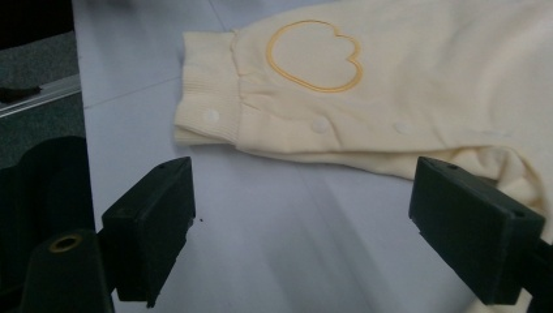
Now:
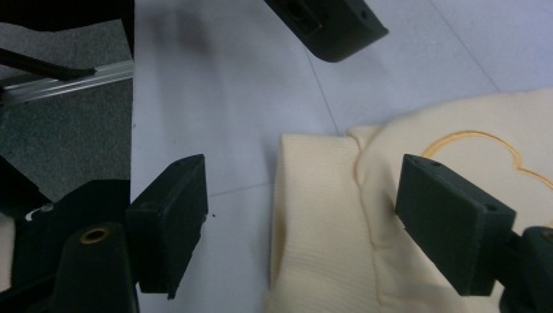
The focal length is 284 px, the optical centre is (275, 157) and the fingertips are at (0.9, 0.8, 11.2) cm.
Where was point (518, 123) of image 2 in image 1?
[340, 14]
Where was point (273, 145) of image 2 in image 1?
[180, 45]
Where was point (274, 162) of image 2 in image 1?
[183, 60]
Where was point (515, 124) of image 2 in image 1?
[338, 15]
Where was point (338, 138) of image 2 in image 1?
[222, 33]
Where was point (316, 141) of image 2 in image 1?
[206, 36]
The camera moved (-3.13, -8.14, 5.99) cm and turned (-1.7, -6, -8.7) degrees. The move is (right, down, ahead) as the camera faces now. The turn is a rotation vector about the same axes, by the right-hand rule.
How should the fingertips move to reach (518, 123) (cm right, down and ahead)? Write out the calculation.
Same point in image 1: (340, 14)
Lens distortion: small
With the camera's turn undone = (340, 14) rotated by (1.7, 6, 8.7) degrees = (396, 13)
Shift in x = 396 − 518 = -122 px
Pixels from centre = 396 − 275 = 121 px
Depth = (focal length × move right − pixels from centre × move ahead) / shift = (284 × (-3.13) − 121 × 5.99) / (-122) = (-888.92 − 724.79) / (-122) = -1613.71 / (-122) = 13.2 cm
Right of the camera = (x − centre x) × depth / focal length = (518 − 275) × 13.2 / 284 = 11.3 cm
Down from the camera = (y − centre y) × depth / focal length = (123 − 157) × 13.2 / 284 = -1.6 cm
Offset = (right, down, depth) − fingertips = (11.3, -1.6, 13.2) − (0.9, 0.8, 11.2) = (10.4, -2.4, 2.0) cm
Between the fingers? no
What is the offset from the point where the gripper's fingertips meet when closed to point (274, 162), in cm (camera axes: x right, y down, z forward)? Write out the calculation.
Same point in image 1: (183, 60)
Lens distortion: small
With the camera's turn undone = (183, 60) rotated by (1.7, 6, 8.7) degrees = (230, 43)
Shift in y = 43 − 162 = -119 px
Pixels from centre = 43 − 157 = -114 px
Depth = (focal length × move down − pixels from centre × move ahead) / shift = (284 × (-8.14) − (-114) × 5.99) / (-119) = (-2311.76 − (-682.86)) / (-119) = -1628.9 / (-119) = 13.7 cm
Right of the camera = (x − centre x) × depth / focal length = (274 − 275) × 13.7 / 284 = 0.0 cm
Down from the camera = (y − centre y) × depth / focal length = (162 − 157) × 13.7 / 284 = 0.2 cm
Offset = (right, down, depth) − fingertips = (0.0, 0.2, 13.7) − (0.9, 0.8, 11.2) = (-0.9, -0.6, 2.5) cm
Between the fingers? no
